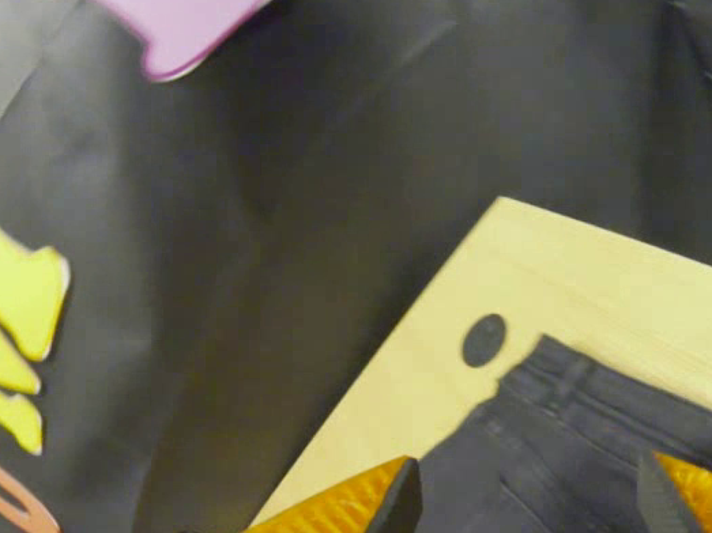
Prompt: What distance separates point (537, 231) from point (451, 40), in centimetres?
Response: 28.5 cm

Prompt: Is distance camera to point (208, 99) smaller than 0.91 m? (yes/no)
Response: yes

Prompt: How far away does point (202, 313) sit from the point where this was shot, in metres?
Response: 0.526 m

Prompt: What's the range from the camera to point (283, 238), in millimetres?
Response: 518 mm

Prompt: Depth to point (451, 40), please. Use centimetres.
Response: 45.3 cm

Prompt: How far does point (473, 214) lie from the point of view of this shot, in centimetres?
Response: 54.3 cm

